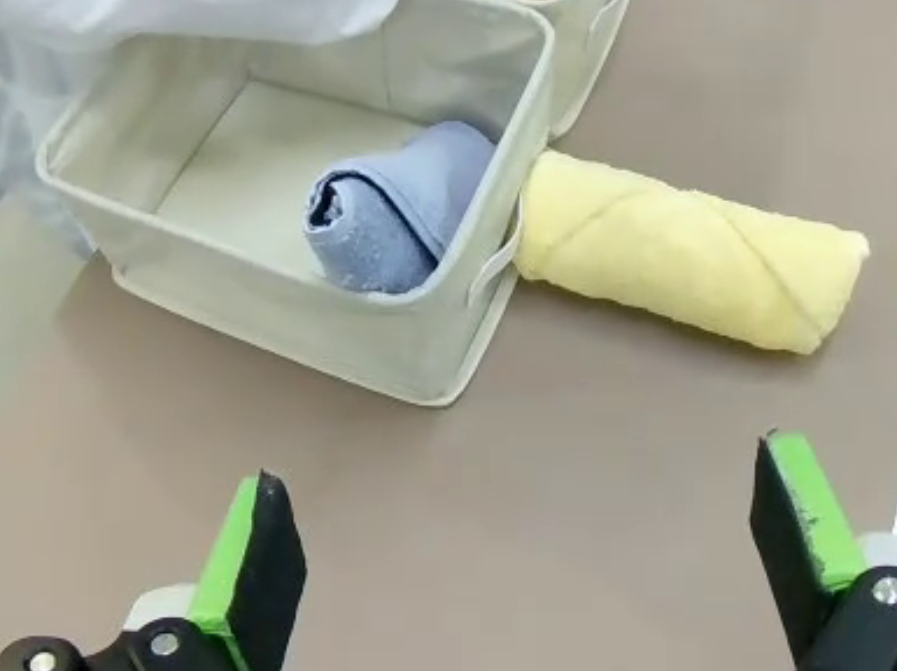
Camera stays still; the pale yellow roll moves. Right or left to be horizontally centred?

left

width of the pale yellow roll more than 6in?

No

To get to the light blue towel at (383, 210), must the pale yellow roll move right or left in the picture?

left

